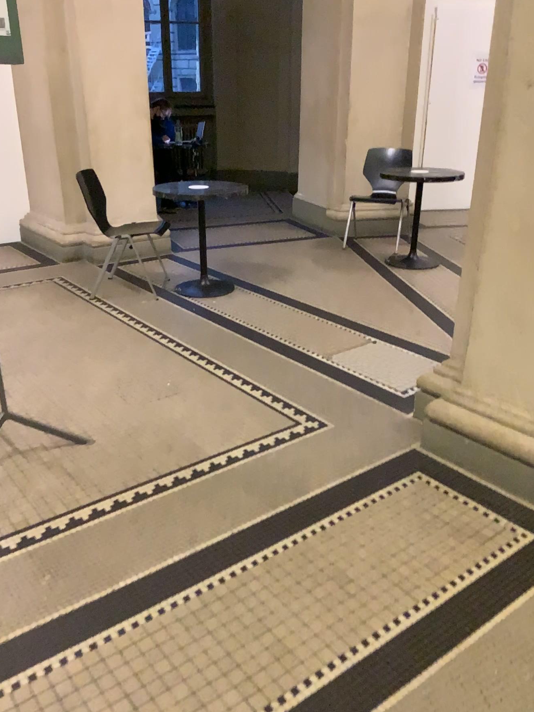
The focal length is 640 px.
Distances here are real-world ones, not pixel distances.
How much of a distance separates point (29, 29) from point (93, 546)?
401 centimetres

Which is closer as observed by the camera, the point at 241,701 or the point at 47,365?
the point at 241,701

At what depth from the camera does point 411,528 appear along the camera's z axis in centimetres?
211

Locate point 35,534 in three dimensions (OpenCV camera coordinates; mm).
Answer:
(-747, 577, 2072)

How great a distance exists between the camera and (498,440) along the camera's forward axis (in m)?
2.32

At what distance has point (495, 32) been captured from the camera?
2070mm

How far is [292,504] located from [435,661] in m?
0.75

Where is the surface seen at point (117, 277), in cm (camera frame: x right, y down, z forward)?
(-112, -59, 480)

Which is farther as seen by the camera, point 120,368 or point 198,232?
point 198,232

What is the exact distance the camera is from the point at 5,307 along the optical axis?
4.19 m

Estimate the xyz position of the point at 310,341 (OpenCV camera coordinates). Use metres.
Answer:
(0.25, -0.09, 3.64)

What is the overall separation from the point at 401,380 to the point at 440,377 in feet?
1.77

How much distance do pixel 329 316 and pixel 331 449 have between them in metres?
1.56

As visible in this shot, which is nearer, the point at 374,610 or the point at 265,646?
the point at 265,646

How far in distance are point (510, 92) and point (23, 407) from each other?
231 cm

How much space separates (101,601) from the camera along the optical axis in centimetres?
181

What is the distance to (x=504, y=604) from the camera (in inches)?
70.8

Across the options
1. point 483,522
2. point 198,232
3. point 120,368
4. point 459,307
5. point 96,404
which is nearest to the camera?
point 483,522

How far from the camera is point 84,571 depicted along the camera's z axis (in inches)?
75.7

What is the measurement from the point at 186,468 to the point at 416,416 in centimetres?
98

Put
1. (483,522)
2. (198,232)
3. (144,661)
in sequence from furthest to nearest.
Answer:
(198,232) > (483,522) > (144,661)

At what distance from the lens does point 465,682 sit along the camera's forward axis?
5.14 feet

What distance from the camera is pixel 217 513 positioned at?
2.20 meters
